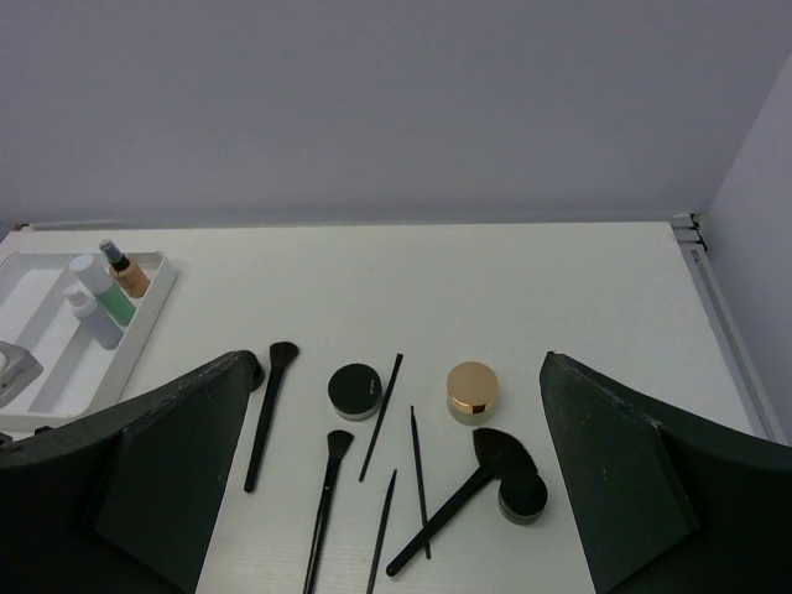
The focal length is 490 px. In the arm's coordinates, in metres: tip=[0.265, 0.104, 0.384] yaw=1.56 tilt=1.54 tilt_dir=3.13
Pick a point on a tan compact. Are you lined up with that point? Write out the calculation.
Tan compact: pixel (472, 384)
Where the gripper would land if lowered straight down: (434, 582)
Offset right in the image: about 0.049 m
Offset up in the image: about 0.181 m
Image right, in the arm's axes = (cos(yaw), sin(yaw)) = (cos(1.56), sin(1.56)) = (0.011, 1.000)
Image up, in the arm's axes = (-sin(yaw), cos(yaw)) = (-1.000, 0.011)
Move = offset right * image right + offset up * image up = 0.049 * (0.011, 1.000) + 0.181 * (-1.000, 0.011) = (-0.180, 0.051) m
Goal = tip + move = (0.265, 0.104) + (-0.180, 0.051) = (0.085, 0.155) m
Length of the move = sqrt((-0.180)^2 + 0.051^2) = 0.187 m
Lined up (within 0.02 m)? 0.187 >= 0.02, so no
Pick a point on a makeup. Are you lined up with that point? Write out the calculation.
Makeup: pixel (355, 386)
Where the gripper would land if lowered straight down: (434, 582)
Offset right in the image: about -0.080 m
Offset up in the image: about 0.193 m
Image right, in the arm's axes = (cos(yaw), sin(yaw)) = (cos(1.56), sin(1.56)) = (0.011, 1.000)
Image up, in the arm's axes = (-sin(yaw), cos(yaw)) = (-1.000, 0.011)
Move = offset right * image right + offset up * image up = -0.080 * (0.011, 1.000) + 0.193 * (-1.000, 0.011) = (-0.194, -0.078) m
Goal = tip + move = (0.265, 0.104) + (-0.194, -0.078) = (0.071, 0.026) m
Length of the move = sqrt((-0.194)^2 + (-0.078)^2) = 0.209 m
Lined up (within 0.02 m)? 0.209 >= 0.02, so no
